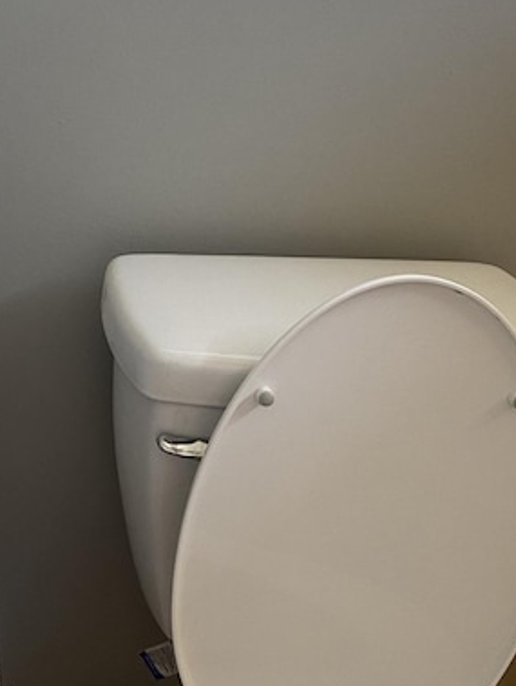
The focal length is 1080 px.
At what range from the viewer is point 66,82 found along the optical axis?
3.55 feet

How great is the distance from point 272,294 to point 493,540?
345mm

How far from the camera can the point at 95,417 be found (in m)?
1.26

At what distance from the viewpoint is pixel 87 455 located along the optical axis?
4.20ft

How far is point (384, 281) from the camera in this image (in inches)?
38.4

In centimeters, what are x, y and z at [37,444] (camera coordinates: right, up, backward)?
(-26, -12, -126)

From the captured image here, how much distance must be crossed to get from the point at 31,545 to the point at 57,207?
17.2 inches

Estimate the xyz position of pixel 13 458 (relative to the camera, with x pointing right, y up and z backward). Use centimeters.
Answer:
(-29, -14, -126)

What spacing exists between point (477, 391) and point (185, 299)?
30cm

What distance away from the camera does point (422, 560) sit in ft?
3.71

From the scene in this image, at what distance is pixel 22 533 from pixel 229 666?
0.33m

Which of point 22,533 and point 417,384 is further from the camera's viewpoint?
point 22,533

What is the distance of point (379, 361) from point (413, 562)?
240 millimetres

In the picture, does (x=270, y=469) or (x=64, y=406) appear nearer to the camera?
(x=270, y=469)

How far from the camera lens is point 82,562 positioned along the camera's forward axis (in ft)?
4.42

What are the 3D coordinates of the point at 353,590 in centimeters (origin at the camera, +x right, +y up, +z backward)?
(10, -25, -113)

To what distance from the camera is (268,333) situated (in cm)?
103

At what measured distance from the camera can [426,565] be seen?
1134 millimetres

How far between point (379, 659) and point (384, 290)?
0.42 metres

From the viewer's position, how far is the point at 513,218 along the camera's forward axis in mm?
1280
